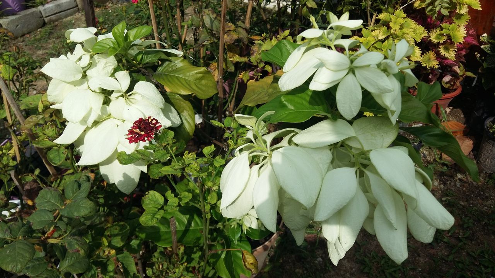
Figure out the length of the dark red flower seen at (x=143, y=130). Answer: 6.0 centimeters.
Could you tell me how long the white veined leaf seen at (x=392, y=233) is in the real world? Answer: 10.3 centimeters.
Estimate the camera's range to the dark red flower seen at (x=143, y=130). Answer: 75.6 centimeters.
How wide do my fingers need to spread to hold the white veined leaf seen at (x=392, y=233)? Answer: 4.4 centimeters.
